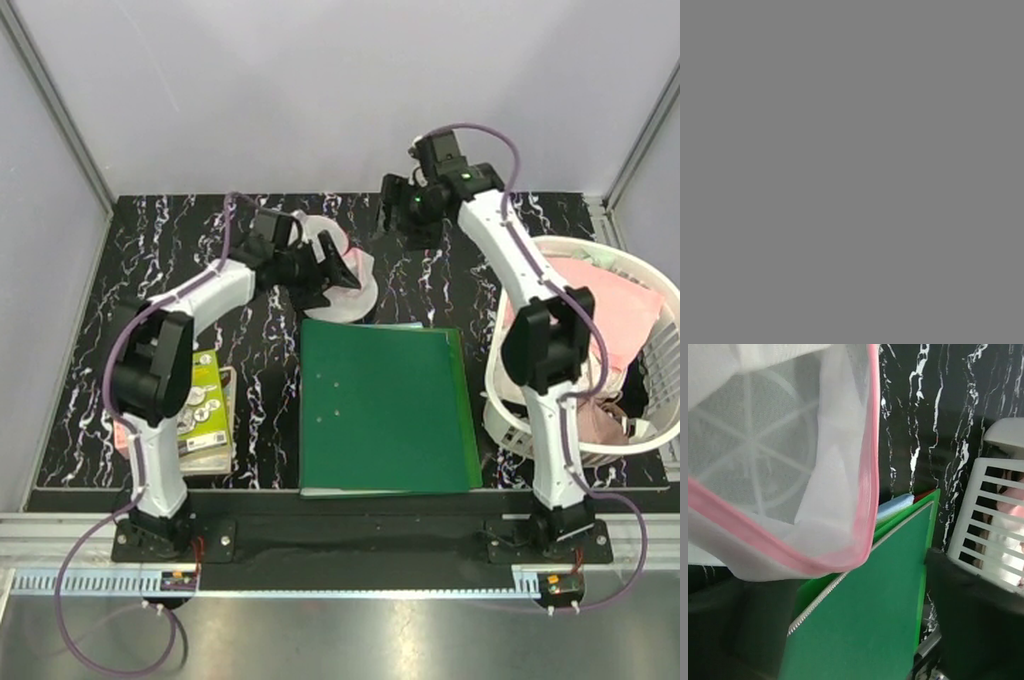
Find the distance between the basket at [1007, 520] and the camera. Use centimeters. Roughly is fine. 36 cm
Is the camera more than 21 cm away from the spot at [927, 407]? True or false? True
Quick one: the spot at [798, 487] nearer the lens than the spot at [809, 612]? True or false? False
What distance separates the spot at [937, 529] from the camera? Use centimeters. Roughly is fine. 41 cm
Ranking the spot at [975, 499] and the spot at [948, 421] by distance from the camera, which comes out farther? The spot at [975, 499]
I'd like the distance from the camera to the spot at [874, 551]. Use centimeters. Roughly is fine. 24 cm
